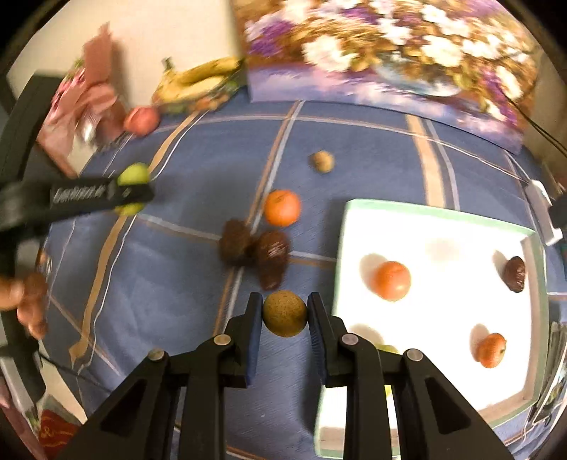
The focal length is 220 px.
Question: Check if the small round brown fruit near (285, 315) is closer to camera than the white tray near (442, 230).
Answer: yes

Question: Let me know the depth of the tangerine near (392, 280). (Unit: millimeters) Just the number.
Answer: 156

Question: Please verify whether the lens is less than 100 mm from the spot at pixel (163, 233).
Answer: no

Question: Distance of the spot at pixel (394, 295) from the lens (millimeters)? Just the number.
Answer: 155

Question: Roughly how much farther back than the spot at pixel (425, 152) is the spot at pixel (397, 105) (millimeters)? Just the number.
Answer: 46

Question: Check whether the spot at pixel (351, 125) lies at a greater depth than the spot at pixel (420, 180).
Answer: yes

